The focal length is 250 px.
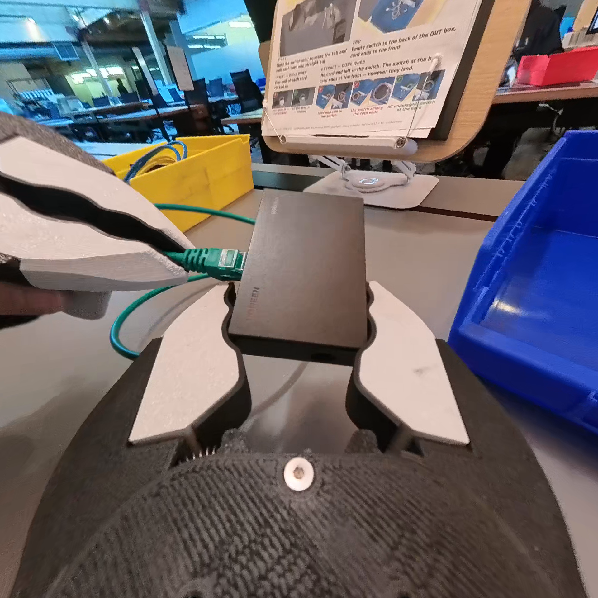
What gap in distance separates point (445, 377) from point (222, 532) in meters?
0.067

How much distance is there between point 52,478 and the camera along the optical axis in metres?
0.053

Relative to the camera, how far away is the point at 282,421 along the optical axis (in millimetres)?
175

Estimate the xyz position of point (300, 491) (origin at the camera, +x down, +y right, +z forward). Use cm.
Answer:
(3.8, 0.0, 4.9)

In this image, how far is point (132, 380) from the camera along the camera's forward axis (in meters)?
0.073

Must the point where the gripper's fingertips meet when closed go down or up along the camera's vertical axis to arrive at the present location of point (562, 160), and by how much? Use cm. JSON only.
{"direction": "up", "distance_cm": 14.3}

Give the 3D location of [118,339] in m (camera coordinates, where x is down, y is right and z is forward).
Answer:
(0.041, -0.180, 0.250)

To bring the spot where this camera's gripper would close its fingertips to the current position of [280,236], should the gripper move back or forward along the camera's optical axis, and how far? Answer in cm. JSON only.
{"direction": "back", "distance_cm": 2.8}

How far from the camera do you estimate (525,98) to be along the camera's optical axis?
1.045 m

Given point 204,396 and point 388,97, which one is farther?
point 388,97

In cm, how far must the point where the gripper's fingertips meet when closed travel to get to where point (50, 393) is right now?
24.1

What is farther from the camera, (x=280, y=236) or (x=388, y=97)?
(x=388, y=97)

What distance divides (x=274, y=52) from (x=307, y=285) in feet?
1.617

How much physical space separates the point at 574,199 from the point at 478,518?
396mm

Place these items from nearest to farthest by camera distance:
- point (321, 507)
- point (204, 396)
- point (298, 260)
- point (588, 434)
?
point (321, 507) < point (204, 396) < point (298, 260) < point (588, 434)

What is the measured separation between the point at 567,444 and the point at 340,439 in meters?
0.130

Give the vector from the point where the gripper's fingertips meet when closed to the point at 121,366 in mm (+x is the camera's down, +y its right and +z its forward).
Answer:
(70, -162, 83)

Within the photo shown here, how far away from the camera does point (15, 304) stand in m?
0.111

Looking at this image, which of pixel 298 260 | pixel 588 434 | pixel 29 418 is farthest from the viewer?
pixel 29 418

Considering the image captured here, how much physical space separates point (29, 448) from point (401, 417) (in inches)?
10.25

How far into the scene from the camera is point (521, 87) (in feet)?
3.789

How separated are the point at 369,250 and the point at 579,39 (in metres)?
3.574

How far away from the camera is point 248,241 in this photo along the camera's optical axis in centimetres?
38.5

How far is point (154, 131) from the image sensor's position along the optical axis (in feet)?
13.667

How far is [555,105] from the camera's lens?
1.096m

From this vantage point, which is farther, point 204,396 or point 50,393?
point 50,393

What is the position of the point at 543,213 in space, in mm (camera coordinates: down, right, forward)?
(-104, 298, 306)
